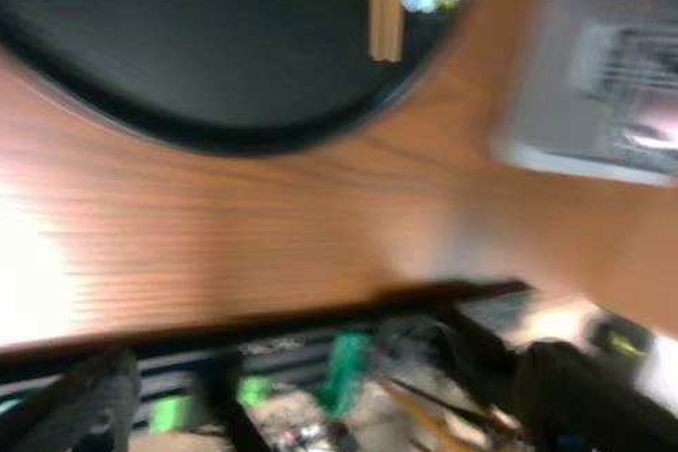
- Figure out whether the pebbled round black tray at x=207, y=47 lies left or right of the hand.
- Left.
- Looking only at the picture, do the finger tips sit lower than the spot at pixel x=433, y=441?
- No.
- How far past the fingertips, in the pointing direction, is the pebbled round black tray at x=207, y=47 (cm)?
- ~19.4 cm.
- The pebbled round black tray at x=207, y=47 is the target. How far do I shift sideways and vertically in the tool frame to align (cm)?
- 6.8 cm left and 4.2 cm up.
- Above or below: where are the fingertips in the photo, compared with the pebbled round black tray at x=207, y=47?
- Below.
